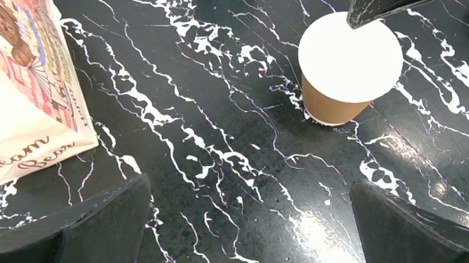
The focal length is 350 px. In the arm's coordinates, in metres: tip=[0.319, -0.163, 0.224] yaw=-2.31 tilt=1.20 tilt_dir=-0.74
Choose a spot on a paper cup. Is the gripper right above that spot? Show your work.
Paper cup: pixel (351, 66)
Going straight down, the gripper lands at: (251, 231)
Gap right in the picture ≈ 0.083 m
Gap up in the picture ≈ 0.130 m
Picture right, in the arm's axes = (cos(yaw), sin(yaw)) = (cos(-2.31), sin(-2.31)) = (-0.674, -0.739)
Picture up, in the arm's axes = (-sin(yaw), cos(yaw)) = (0.739, -0.674)
Move = gap right × picture right + gap up × picture up = 0.083 × (-0.674, -0.739) + 0.130 × (0.739, -0.674) = (0.040, -0.149) m
Target = tip + move = (0.319, -0.163) + (0.040, -0.149) = (0.359, -0.312) m
Distance to move = √(0.040² + (-0.149)²) = 0.154 m
Lined up (within 0.02 m)? 0.154 ≥ 0.02, so no
